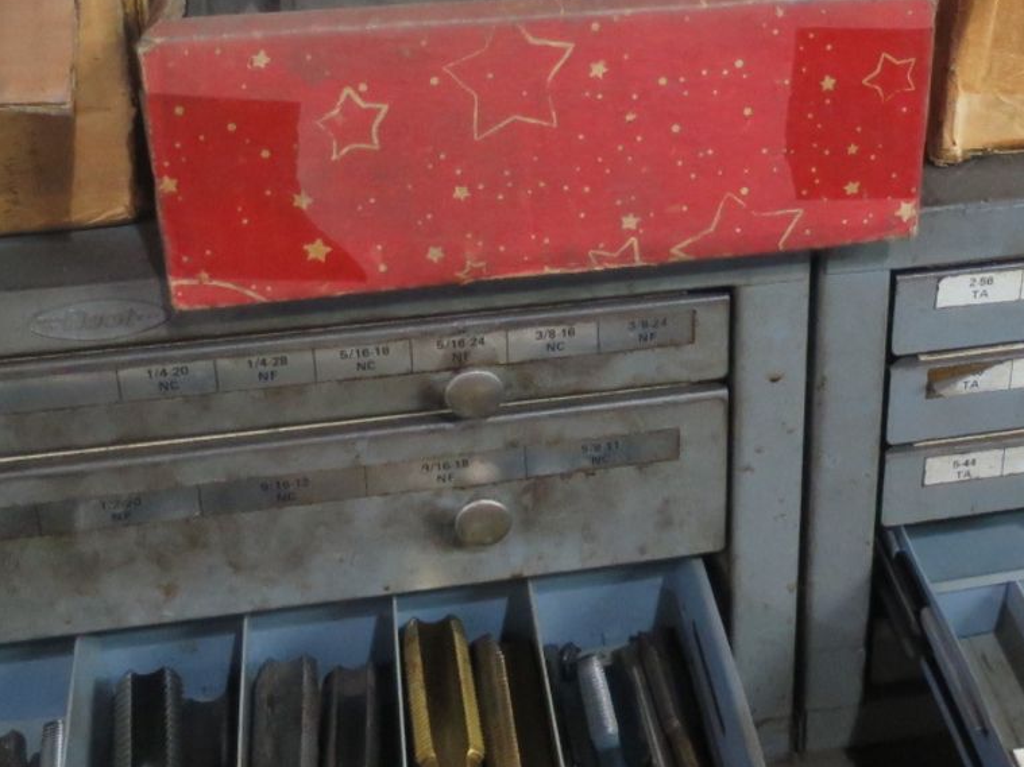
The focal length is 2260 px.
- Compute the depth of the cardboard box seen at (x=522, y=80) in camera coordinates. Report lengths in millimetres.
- 692 millimetres
